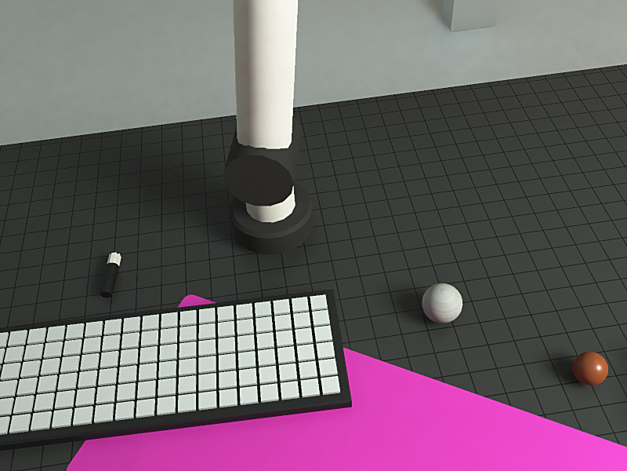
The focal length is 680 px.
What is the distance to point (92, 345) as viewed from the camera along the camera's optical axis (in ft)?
2.20

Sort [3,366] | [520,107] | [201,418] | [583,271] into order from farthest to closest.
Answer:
[520,107] → [583,271] → [3,366] → [201,418]

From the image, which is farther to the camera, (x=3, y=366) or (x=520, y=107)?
(x=520, y=107)

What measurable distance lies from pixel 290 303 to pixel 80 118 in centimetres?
145.6

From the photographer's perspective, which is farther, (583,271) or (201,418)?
(583,271)

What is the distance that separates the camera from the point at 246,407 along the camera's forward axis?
622mm

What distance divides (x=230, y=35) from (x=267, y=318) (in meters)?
1.69

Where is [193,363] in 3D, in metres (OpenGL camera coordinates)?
(-0.114, -0.123, -0.652)

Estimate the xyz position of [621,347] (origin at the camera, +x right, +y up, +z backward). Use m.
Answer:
(0.299, -0.108, -0.661)

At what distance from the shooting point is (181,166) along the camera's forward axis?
2.837 ft

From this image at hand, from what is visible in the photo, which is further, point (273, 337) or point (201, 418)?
point (273, 337)

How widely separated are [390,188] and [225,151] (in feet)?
0.73

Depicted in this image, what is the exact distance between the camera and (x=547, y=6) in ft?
7.27

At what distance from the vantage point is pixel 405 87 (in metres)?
1.97

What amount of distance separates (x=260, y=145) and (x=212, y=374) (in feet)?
0.73

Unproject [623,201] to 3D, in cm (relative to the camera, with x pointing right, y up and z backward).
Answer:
(35.9, 4.0, -78.9)

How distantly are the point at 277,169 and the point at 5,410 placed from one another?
1.108 ft

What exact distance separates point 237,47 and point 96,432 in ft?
1.20

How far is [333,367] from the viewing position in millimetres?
642

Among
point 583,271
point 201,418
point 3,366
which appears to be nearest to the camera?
point 201,418

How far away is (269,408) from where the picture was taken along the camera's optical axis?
24.41 inches

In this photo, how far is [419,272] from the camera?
2.407ft

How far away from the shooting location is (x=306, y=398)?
625 millimetres
